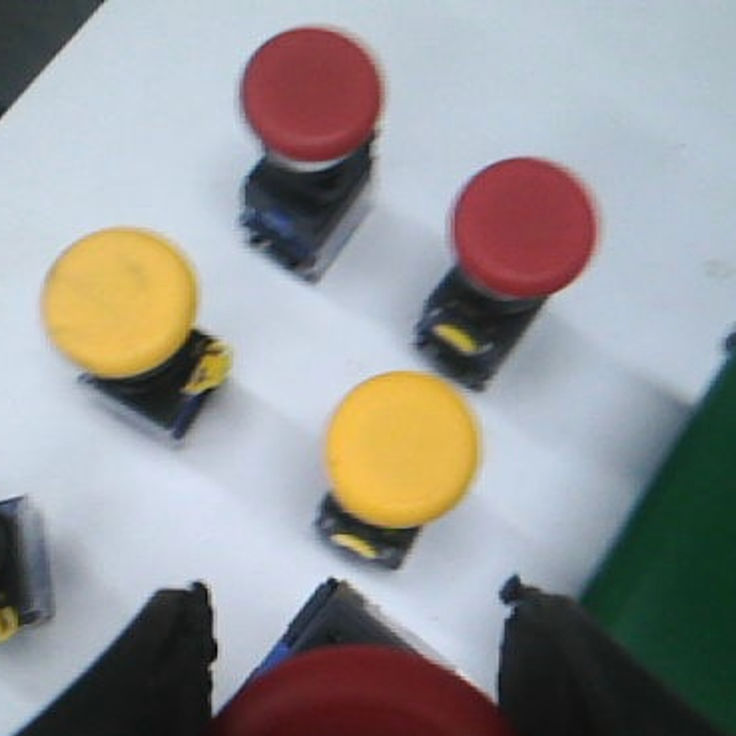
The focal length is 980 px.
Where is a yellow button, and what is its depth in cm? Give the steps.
Pixel: (401, 453)
Edge pixels: (402, 371), (402, 527)
Size in pixels = 527 − 371 = 156 px
True size ≈ 3.8 cm
Depth = focal length × true size / size in pixels = 980 × 3.8 / 156 = 23.9 cm
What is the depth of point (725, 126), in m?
0.345
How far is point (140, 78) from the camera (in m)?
0.339
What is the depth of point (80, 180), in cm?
32.8
